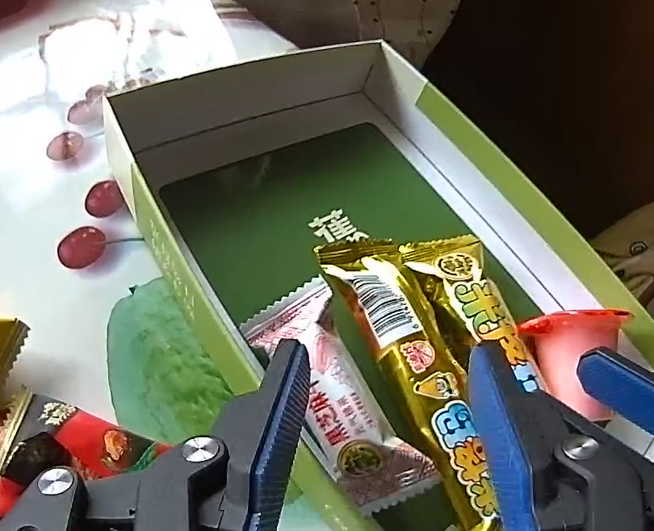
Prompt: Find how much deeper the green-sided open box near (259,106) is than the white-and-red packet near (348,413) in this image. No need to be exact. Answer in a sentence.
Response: I'd say 0.08 metres.

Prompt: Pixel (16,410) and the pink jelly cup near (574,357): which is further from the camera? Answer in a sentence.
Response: The more distant is the pink jelly cup near (574,357).

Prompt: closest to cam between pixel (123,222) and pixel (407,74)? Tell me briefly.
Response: Looks like pixel (123,222).

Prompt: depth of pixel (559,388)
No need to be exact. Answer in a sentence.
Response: It's about 0.16 metres away.

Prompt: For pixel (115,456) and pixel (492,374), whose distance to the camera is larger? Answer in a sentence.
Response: That would be pixel (115,456).

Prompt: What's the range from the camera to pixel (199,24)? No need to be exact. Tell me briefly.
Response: Approximately 0.27 metres.

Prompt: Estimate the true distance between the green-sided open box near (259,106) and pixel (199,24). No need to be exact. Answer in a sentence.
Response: The distance is about 0.10 metres.

